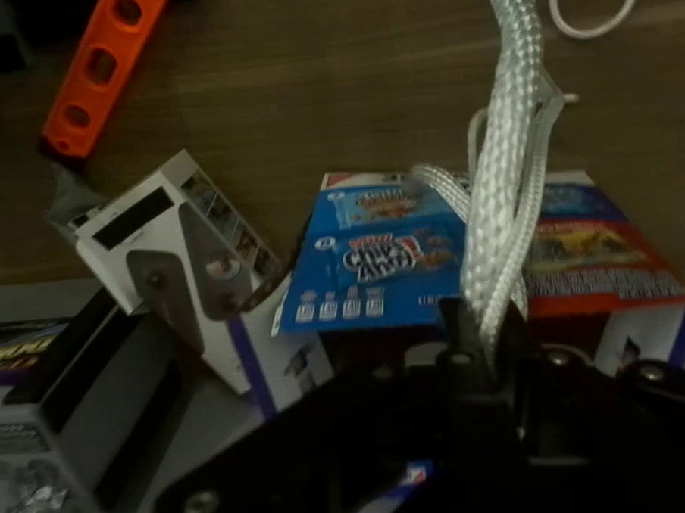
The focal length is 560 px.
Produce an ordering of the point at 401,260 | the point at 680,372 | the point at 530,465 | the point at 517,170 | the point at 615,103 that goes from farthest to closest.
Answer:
1. the point at 615,103
2. the point at 401,260
3. the point at 517,170
4. the point at 680,372
5. the point at 530,465

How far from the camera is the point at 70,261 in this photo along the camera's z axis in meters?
0.609

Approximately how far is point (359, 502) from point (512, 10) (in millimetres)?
134

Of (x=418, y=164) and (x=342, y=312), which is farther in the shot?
(x=418, y=164)

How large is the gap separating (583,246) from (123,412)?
432mm

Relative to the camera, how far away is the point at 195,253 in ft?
1.682

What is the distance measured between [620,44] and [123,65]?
1.336 feet

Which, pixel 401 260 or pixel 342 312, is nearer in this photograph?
pixel 342 312

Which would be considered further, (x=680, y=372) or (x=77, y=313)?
(x=77, y=313)

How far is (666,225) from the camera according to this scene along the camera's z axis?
0.509m

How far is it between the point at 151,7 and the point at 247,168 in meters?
0.154

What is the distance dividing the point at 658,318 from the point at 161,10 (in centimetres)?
42.1

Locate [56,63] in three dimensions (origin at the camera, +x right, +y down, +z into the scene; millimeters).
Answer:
(-248, -168, 502)

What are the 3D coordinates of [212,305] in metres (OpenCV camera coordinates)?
(-0.123, 0.047, 0.537)

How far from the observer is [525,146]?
16.0cm

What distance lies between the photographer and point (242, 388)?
58.7cm

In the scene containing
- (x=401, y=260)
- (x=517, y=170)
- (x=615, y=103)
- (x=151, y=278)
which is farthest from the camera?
(x=151, y=278)

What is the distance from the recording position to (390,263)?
1.189ft

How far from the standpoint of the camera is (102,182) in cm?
56.1

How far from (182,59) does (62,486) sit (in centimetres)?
37.0

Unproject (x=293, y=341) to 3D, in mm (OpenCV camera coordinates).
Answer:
(-32, 57, 375)

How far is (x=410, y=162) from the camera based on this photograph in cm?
51.1

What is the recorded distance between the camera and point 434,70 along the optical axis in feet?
1.535
